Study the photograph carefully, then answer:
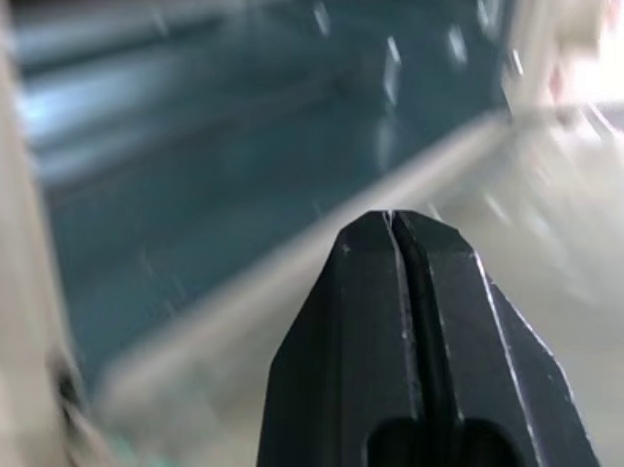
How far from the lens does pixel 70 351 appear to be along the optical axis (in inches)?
5.91

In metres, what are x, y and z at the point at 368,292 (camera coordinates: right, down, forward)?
(0.007, 0.007, 0.072)

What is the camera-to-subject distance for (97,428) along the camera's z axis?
159 millimetres

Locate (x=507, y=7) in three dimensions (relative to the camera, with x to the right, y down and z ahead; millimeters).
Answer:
(106, -123, 323)

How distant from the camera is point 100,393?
15.9 centimetres

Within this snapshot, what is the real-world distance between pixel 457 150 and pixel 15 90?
244 millimetres

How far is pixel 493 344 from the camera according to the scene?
0.216ft

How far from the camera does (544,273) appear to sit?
26.6 centimetres

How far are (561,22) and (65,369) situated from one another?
302 millimetres

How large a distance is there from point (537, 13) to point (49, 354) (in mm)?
288

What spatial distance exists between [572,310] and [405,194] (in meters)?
0.09

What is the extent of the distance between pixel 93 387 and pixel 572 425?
0.13 metres

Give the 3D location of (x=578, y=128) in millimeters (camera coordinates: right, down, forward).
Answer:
(168, -66, 380)

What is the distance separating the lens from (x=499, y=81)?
13.42 inches

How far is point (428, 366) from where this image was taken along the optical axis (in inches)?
2.55

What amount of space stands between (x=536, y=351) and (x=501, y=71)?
301 millimetres

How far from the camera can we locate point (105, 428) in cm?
16.1

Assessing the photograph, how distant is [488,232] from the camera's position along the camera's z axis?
288mm
